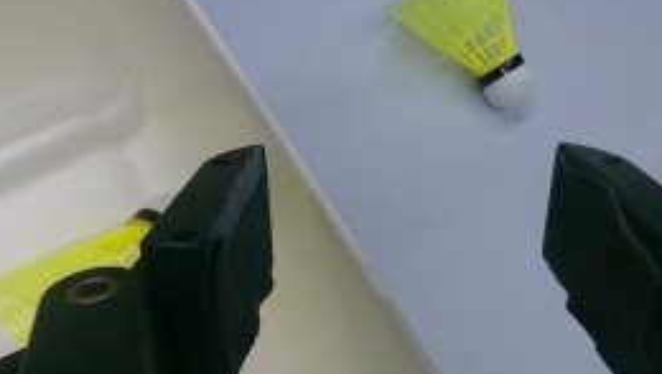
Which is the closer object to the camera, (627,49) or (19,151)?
(19,151)

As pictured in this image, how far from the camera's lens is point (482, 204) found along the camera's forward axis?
0.282 meters

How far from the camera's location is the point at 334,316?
251 millimetres

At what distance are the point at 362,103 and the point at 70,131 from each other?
14.3cm

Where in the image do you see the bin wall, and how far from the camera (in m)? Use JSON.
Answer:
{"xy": [339, 270], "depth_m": 0.261}

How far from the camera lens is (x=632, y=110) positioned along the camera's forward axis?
12.33 inches

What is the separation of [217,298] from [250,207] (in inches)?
0.78

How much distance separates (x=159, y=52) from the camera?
274mm

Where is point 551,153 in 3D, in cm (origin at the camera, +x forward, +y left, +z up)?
(29.7, -12.1, 1.8)

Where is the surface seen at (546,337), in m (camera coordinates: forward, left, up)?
(0.258, -0.105, -0.073)

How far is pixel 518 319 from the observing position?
26.1cm

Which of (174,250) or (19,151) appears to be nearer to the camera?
(174,250)

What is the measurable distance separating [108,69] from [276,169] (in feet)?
0.294

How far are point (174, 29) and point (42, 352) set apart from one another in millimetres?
236

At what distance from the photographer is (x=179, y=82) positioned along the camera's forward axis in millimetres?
280

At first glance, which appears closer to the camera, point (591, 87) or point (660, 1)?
point (591, 87)

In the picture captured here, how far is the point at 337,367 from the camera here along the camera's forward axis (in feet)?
0.791

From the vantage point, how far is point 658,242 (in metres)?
0.074
